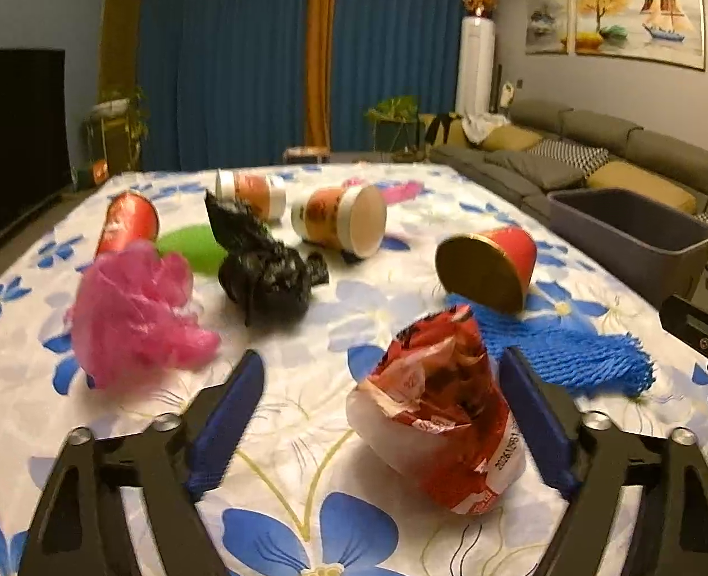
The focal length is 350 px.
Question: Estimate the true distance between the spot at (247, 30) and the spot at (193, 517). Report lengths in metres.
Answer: about 3.59 metres

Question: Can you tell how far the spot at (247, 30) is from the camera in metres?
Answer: about 2.45 metres

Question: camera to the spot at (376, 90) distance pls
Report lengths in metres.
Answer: about 3.03 metres

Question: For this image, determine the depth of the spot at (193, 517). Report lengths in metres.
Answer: about 0.05 metres

